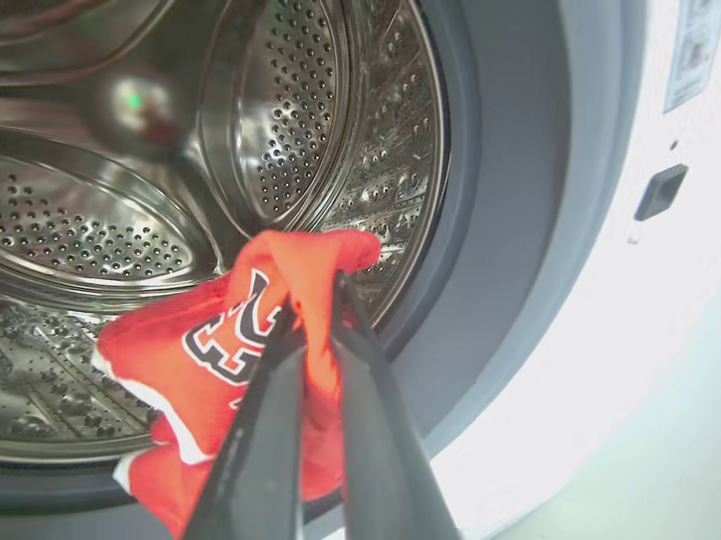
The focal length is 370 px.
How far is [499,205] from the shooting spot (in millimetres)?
197

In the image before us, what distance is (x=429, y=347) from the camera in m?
0.24

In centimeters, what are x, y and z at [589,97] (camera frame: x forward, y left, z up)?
(12.5, -7.5, 5.7)

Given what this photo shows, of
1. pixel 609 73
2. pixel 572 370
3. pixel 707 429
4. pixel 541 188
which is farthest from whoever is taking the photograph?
pixel 707 429

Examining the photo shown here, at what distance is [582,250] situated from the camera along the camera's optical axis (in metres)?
0.16

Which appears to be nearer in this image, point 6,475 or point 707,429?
point 6,475

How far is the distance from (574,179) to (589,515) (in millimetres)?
538

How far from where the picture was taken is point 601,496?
51.2 cm

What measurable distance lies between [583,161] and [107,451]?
294 mm

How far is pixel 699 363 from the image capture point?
65.0cm

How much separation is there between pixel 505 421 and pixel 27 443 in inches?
10.96

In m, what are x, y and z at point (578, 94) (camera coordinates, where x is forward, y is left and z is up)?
(0.128, -0.074, 0.060)

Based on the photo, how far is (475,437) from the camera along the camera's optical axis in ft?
0.78

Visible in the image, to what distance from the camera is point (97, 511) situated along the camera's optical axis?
182 millimetres

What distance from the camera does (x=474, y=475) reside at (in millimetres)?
273

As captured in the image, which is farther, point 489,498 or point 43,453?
point 489,498

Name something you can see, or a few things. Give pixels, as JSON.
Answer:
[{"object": "shiny perforated steel drum", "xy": [39, 232]}]

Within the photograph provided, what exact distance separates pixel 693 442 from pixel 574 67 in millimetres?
675
